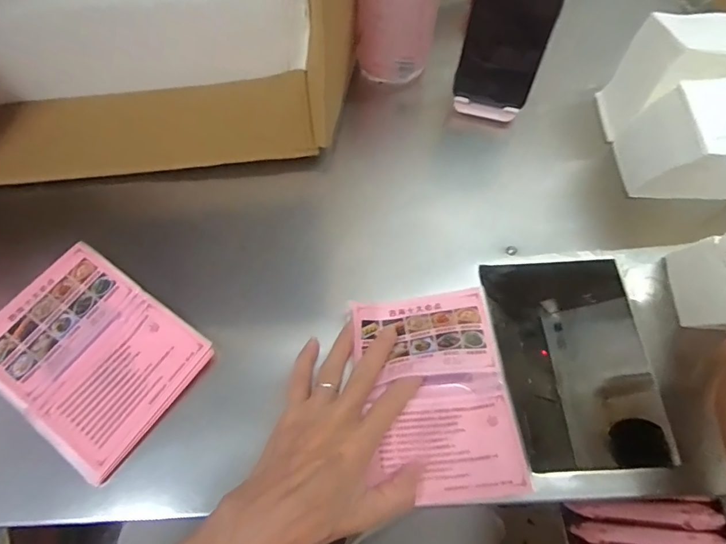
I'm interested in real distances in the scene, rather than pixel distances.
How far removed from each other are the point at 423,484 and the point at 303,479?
9.3 centimetres

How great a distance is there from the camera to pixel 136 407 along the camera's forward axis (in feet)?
1.113

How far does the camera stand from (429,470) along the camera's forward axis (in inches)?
13.26

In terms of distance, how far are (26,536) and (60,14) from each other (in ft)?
2.696

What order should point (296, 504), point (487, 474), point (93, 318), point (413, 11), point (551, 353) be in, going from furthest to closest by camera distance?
1. point (551, 353)
2. point (413, 11)
3. point (93, 318)
4. point (487, 474)
5. point (296, 504)

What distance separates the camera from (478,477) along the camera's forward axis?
33.2cm

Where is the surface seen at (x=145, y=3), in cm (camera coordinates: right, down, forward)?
(-29.0, -35.7, 58.2)

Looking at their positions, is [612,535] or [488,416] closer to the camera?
[488,416]

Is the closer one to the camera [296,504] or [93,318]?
[296,504]

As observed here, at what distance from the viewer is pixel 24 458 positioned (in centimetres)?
80.3

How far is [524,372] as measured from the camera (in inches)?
19.52

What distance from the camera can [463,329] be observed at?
0.375 metres

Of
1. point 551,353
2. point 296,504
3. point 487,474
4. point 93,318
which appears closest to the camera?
point 296,504

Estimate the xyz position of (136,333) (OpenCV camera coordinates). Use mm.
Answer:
(-190, 52, 366)

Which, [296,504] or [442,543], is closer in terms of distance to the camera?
[296,504]

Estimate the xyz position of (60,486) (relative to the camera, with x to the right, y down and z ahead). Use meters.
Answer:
(-0.582, 0.413, 0.835)

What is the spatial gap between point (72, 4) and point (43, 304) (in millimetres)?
380

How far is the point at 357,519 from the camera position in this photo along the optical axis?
0.296 metres

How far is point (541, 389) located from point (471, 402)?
6.88 inches

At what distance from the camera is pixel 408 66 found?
483 millimetres

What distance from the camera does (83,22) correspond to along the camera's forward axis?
536 mm

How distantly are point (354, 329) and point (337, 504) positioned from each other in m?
0.132

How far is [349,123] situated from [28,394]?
0.423m
